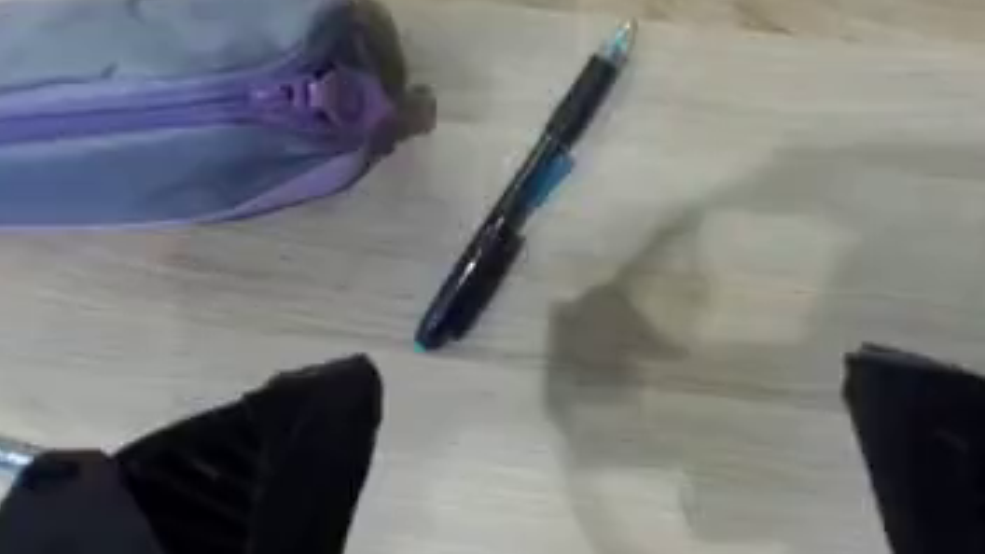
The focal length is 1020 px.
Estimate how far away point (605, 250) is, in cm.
38.7
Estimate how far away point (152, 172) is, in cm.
32.6
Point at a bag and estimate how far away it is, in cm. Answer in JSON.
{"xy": [155, 104], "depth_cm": 30.7}
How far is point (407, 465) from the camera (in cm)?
40.0
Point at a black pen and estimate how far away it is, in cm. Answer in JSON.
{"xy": [491, 253], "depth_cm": 38.5}
